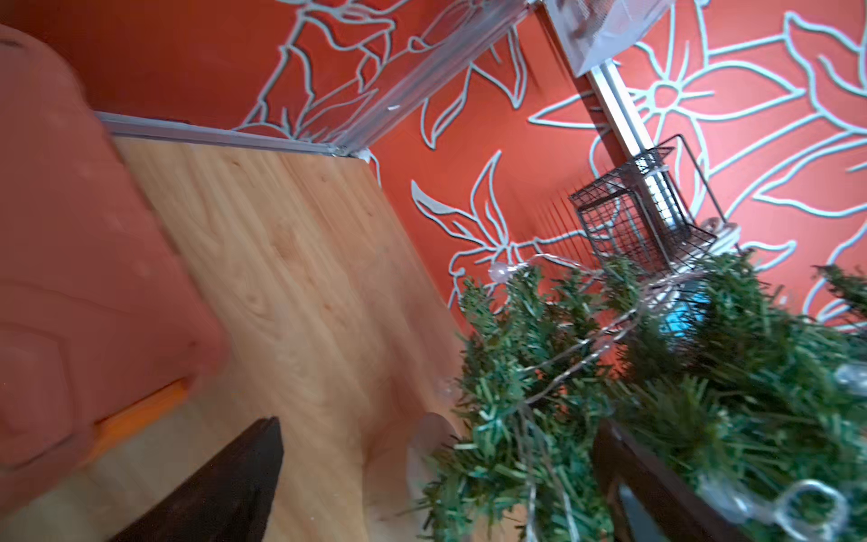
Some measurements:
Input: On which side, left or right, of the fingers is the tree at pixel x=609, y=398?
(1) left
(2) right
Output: 2
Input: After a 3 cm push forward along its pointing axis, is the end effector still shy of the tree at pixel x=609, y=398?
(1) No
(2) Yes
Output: 2
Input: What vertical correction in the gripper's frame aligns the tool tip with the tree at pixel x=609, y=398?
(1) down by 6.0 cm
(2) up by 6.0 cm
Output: 1
